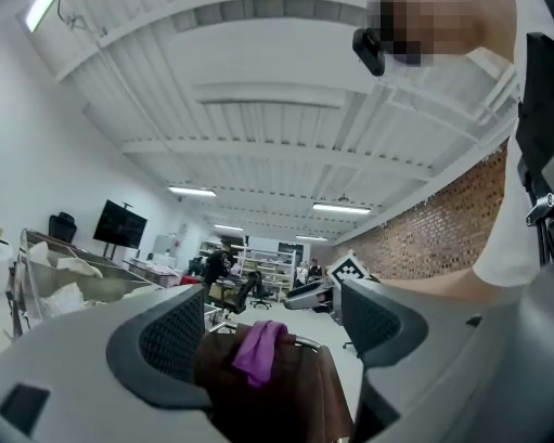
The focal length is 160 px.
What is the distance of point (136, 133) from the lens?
2129mm

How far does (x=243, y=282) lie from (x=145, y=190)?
3273 mm

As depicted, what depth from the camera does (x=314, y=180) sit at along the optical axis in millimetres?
3075

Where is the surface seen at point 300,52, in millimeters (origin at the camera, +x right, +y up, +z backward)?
(173, 1172, -784)

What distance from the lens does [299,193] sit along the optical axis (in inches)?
146.36

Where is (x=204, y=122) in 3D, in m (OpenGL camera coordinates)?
(-1.023, 1.358, -1.913)

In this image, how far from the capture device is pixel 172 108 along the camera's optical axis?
65.06 inches

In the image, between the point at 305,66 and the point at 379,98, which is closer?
the point at 305,66

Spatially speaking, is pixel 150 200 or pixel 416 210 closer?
pixel 416 210

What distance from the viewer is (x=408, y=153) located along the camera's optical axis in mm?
1924

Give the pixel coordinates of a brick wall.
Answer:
(436, 225)

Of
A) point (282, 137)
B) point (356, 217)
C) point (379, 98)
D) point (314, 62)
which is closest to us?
point (314, 62)

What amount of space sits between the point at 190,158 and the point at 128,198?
1820mm

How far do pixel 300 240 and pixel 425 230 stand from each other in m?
3.697

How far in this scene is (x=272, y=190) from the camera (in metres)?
3.727

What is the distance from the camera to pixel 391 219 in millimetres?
3227

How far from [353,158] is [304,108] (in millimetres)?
1060

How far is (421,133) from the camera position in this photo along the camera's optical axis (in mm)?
1529
